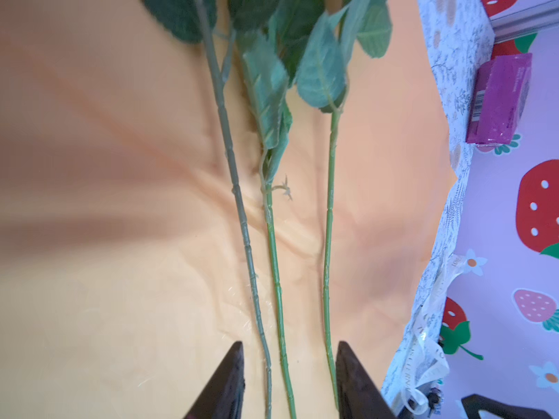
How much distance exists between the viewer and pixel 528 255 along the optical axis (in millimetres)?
471

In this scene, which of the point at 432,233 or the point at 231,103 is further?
the point at 432,233

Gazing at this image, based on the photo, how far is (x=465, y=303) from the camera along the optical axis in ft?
1.860

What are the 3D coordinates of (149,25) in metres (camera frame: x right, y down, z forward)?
(-0.055, -0.073, 0.106)

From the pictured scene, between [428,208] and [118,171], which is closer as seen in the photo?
[118,171]

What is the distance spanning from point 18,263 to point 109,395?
0.244ft

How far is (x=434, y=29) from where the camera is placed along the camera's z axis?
0.917ft

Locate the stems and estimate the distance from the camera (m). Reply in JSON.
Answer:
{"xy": [274, 254], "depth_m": 0.168}

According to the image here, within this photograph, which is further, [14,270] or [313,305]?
[313,305]

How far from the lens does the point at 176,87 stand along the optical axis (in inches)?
4.55

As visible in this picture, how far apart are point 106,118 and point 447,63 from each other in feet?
1.329

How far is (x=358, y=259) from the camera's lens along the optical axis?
0.250 meters

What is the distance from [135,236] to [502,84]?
21.46 inches

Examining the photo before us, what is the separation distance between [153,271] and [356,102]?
19.5 cm

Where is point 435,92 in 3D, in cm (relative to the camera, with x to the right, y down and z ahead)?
(20.9, -14.5, 30.7)

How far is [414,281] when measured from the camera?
0.372 metres

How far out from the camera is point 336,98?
0.495ft

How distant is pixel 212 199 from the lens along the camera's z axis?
13.6 cm
